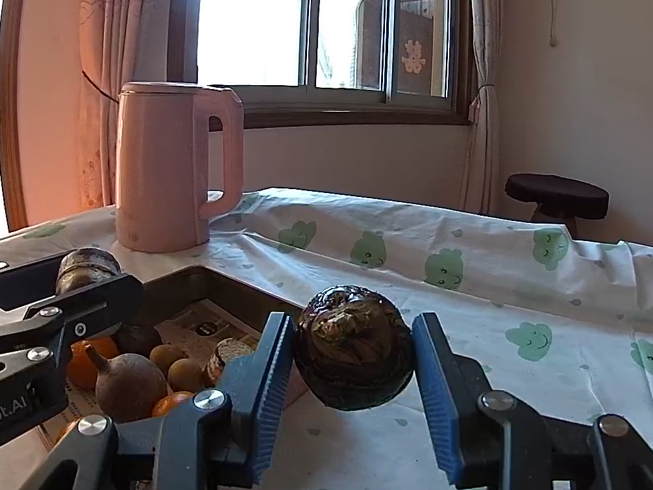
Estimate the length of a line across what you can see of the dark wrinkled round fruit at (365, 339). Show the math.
Actual size ≈ 3.4 cm
Edges: (302, 377), (401, 318)
Size in the image = sqrt((401 - 302)^2 + (377 - 318)^2) = 115 px
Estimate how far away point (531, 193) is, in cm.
189.5
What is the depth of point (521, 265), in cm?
39.7
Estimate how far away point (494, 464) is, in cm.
6.1
